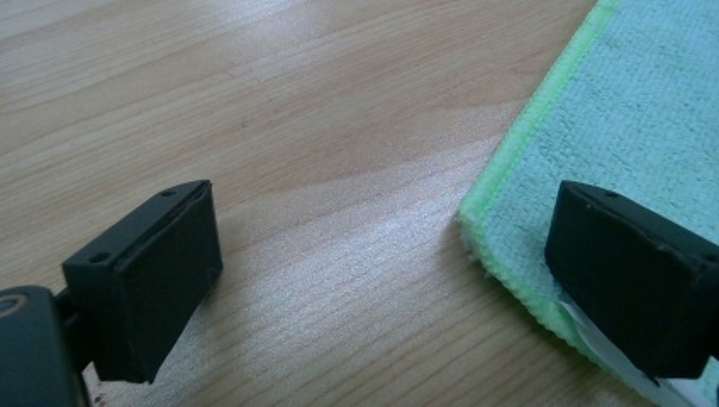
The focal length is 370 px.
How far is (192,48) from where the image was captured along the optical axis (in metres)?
0.128

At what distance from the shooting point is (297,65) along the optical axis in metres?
0.126

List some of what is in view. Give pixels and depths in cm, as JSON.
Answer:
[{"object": "cloth", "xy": [524, 170], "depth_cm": 10.0}]

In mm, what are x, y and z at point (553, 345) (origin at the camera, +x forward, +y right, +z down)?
(90, 48, 35)

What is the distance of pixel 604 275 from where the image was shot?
0.239 feet

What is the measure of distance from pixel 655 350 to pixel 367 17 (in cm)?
12.8

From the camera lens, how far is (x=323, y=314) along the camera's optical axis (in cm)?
9.3

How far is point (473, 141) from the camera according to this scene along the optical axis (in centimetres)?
11.4

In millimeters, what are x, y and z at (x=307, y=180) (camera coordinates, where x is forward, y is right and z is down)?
(108, -15, -7)

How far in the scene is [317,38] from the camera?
0.131m

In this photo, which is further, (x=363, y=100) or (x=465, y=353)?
(x=363, y=100)

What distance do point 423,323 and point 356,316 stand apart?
1.7 centimetres

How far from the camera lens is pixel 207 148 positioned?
0.112m

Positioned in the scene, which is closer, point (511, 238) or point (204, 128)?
point (511, 238)

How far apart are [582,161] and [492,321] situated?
5.1cm

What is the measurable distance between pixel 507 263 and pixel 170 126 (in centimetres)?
10.6

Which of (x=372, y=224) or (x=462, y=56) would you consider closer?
(x=372, y=224)

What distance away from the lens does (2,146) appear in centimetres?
11.1
